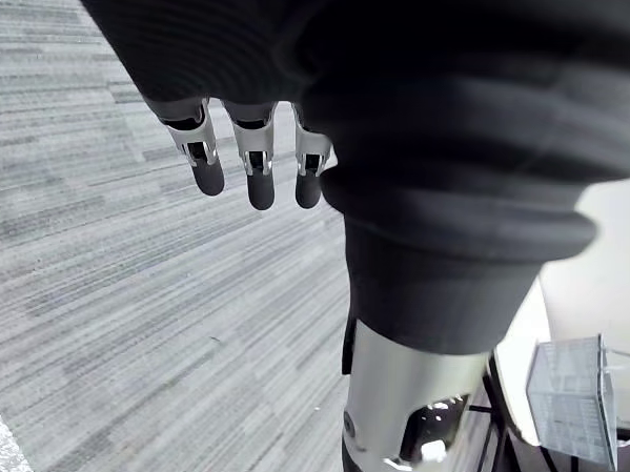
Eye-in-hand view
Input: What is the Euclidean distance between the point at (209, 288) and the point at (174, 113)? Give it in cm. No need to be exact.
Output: 62
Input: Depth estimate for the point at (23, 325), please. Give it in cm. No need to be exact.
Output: 49
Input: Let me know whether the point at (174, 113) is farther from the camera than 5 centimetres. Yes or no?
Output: yes
